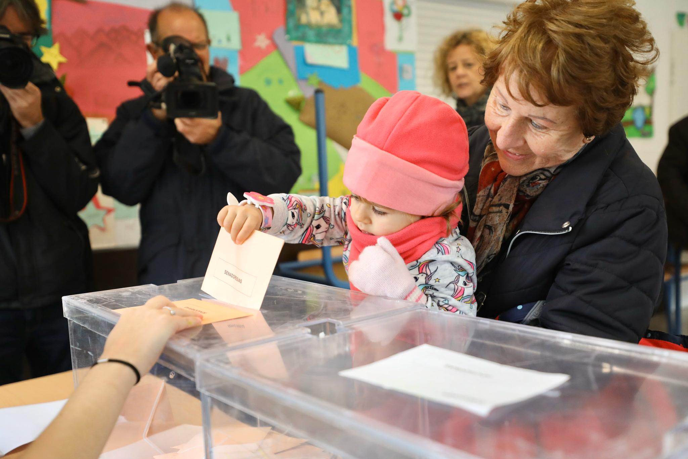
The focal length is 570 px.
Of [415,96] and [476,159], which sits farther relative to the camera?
[476,159]

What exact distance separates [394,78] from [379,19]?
0.34 metres

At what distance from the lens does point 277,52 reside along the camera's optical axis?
2895 millimetres

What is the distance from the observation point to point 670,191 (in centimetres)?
329

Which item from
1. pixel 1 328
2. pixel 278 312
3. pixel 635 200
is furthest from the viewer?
pixel 1 328

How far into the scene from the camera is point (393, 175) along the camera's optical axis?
39.8 inches

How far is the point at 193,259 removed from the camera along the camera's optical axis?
5.69 ft

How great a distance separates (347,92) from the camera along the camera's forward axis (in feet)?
10.2

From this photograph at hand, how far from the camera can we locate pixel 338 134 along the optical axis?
119 inches

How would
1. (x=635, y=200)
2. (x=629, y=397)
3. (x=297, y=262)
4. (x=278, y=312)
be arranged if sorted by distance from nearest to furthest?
1. (x=629, y=397)
2. (x=278, y=312)
3. (x=635, y=200)
4. (x=297, y=262)

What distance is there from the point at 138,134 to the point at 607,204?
1.28 m

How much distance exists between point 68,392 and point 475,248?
2.85 feet

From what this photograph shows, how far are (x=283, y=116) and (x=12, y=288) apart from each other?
66.6 inches

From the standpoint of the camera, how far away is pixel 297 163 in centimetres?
186

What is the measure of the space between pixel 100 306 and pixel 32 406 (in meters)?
0.32

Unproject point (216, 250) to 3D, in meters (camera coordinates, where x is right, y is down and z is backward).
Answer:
(-0.22, 0.04, -1.01)

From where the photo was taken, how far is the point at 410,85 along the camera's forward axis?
11.3 ft

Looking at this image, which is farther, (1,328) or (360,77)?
(360,77)

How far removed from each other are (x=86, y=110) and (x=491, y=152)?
1789mm

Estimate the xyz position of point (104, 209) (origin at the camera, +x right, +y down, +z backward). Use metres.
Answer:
(-1.00, -0.08, -2.38)

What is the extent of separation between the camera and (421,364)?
590 millimetres

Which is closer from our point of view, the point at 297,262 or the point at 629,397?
the point at 629,397

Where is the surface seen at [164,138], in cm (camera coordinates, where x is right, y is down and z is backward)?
(-53, -27, -169)
